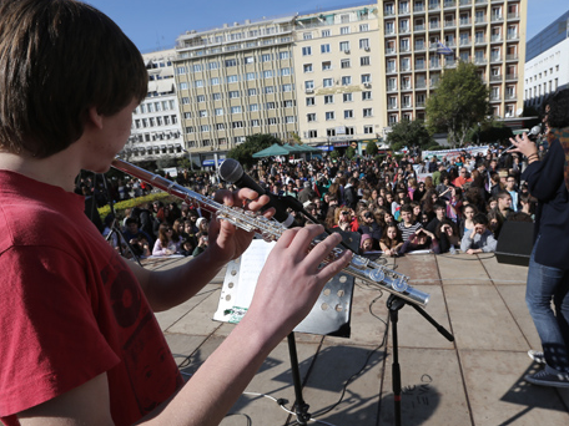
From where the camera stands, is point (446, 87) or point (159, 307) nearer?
point (159, 307)

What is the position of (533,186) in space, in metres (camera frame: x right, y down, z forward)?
(2.06, -0.22, 2.89)

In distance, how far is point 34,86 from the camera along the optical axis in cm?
83

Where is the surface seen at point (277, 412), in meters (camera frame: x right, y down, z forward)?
(-0.05, 1.80, 3.23)

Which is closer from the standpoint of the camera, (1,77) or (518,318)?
(1,77)

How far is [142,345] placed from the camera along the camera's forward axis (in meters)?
1.10

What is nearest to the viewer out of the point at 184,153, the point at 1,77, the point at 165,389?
the point at 1,77

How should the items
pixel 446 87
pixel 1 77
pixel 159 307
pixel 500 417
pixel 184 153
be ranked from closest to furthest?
pixel 1 77, pixel 159 307, pixel 500 417, pixel 446 87, pixel 184 153

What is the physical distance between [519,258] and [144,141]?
230 ft

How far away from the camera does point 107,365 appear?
2.48ft

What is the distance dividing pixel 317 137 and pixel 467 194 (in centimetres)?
5163

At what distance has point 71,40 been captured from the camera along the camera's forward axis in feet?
2.82

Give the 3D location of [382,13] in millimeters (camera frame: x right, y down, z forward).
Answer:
(14420, -29072, 53344)

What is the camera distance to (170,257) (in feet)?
29.0

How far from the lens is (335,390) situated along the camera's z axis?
3.39 meters

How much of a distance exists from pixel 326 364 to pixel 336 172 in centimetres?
2001

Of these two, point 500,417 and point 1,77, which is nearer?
point 1,77

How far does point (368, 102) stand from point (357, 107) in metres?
1.83

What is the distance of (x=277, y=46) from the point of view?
57798 mm

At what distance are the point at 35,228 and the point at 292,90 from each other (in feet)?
201

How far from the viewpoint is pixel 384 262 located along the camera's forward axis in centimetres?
661

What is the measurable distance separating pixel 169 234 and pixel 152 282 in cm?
830

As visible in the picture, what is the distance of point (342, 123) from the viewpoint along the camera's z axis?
5688 centimetres
